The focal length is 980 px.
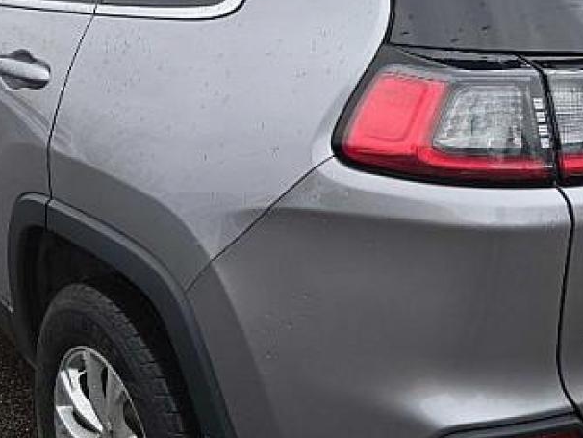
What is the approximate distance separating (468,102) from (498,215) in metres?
0.18

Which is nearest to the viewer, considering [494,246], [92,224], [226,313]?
[494,246]

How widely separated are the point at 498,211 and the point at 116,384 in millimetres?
1028

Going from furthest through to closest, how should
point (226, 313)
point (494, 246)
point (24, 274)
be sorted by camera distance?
point (24, 274) > point (226, 313) > point (494, 246)

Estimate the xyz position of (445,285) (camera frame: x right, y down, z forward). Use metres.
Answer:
(0.23, 0.10, 1.43)

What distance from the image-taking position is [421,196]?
4.70 feet

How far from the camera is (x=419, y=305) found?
1.45 meters

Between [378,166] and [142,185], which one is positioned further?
[142,185]

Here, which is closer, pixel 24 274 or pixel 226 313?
pixel 226 313

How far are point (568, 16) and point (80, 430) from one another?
1431mm

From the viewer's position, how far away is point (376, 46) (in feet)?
4.96

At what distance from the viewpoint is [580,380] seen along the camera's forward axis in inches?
58.8

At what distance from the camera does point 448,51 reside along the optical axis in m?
1.48

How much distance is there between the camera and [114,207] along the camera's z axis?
1.92 meters

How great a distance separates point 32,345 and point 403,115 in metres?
1.44

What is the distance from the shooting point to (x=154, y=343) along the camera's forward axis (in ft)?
6.40

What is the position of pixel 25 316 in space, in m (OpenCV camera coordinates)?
(-0.66, 0.24, 2.52)

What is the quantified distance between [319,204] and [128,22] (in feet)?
2.33

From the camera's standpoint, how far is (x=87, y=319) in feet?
6.77

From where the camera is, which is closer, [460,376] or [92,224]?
[460,376]

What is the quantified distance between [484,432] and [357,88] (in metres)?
0.55

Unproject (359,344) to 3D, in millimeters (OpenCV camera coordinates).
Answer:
(106, 191, 1515)

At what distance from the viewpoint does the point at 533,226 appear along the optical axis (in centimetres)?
139
